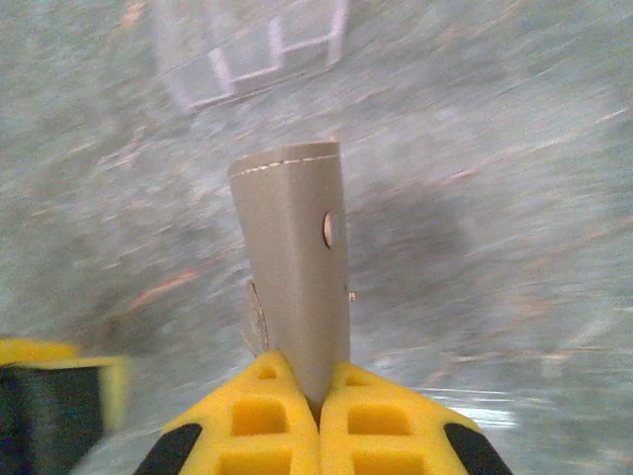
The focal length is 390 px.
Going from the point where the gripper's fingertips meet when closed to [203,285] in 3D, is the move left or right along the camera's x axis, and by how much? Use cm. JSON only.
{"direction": "left", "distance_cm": 7.2}

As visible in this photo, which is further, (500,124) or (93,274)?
(93,274)

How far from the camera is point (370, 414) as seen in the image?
0.071m

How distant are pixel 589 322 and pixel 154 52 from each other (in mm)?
282

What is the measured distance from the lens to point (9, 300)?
0.922 feet

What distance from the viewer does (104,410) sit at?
0.654 ft

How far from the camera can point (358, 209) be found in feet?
0.680

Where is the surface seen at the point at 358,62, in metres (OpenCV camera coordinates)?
(0.020, -0.091, 0.204)

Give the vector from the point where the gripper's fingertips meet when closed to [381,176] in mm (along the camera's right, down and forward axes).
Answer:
(32, -65, 110)

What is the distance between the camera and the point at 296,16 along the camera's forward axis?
0.213 metres

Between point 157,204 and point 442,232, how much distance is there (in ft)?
0.563

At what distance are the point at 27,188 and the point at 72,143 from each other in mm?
51

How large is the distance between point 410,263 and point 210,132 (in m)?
0.139

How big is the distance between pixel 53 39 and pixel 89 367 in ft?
0.724

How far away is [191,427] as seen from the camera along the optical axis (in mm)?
62

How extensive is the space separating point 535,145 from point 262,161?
162 mm

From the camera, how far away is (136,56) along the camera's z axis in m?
0.243

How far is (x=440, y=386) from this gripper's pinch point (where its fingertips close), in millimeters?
130

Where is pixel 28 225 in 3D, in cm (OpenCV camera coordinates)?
(-20.8, -0.7, 27.3)

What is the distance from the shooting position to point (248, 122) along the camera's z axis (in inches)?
8.78

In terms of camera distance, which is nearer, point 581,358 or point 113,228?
point 581,358

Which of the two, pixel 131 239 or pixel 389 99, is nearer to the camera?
pixel 389 99

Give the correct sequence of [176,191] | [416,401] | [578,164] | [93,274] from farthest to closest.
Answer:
[93,274], [176,191], [578,164], [416,401]

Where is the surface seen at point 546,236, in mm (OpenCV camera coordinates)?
(107, 1, 182)

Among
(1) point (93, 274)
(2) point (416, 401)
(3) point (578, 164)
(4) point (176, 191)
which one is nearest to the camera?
(2) point (416, 401)

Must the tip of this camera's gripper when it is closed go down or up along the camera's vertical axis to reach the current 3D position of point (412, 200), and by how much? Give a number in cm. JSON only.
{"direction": "up", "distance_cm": 5.3}

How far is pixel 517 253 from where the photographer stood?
0.186 meters
